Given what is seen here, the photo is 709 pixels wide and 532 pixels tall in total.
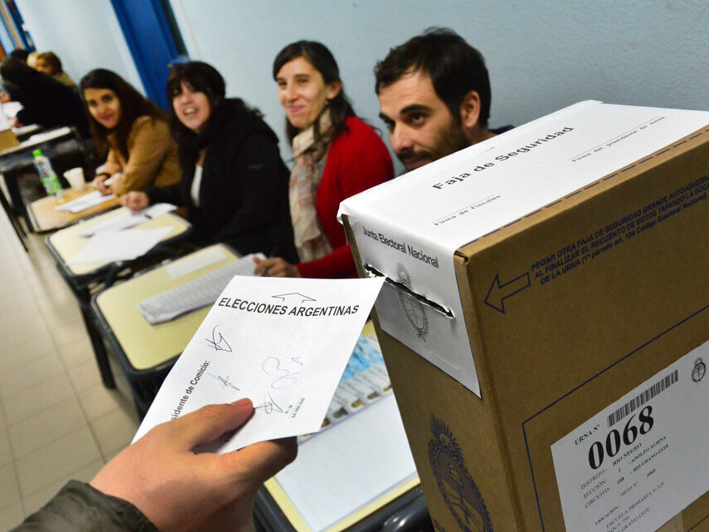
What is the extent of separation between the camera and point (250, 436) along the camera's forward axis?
0.55 m

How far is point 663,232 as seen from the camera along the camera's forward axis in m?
0.50

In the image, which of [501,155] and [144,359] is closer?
[501,155]

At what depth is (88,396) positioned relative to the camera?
2.96 metres

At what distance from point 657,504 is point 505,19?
1126mm

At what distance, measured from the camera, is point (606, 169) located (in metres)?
0.48

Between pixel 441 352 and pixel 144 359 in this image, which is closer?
pixel 441 352

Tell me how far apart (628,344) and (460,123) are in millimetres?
940

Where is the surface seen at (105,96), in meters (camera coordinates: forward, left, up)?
(3.42, 1.51, 1.02)

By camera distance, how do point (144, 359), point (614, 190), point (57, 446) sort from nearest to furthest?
point (614, 190) < point (144, 359) < point (57, 446)

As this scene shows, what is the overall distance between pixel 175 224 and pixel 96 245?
35 cm

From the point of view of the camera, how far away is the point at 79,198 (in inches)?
137

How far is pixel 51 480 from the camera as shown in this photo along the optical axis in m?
2.45

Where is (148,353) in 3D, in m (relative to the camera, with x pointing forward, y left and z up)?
(1.59, 0.58, -0.25)

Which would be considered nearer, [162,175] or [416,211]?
[416,211]

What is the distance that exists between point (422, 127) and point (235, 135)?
4.38 ft

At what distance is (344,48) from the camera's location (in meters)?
2.06

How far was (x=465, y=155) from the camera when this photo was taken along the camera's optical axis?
61cm

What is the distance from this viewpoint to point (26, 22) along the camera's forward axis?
1105cm

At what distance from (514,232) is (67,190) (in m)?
3.96

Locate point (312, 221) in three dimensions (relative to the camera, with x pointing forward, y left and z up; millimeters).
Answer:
(2042, 153, 161)

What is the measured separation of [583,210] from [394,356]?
246 mm

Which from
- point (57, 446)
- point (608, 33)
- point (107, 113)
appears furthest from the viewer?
point (107, 113)
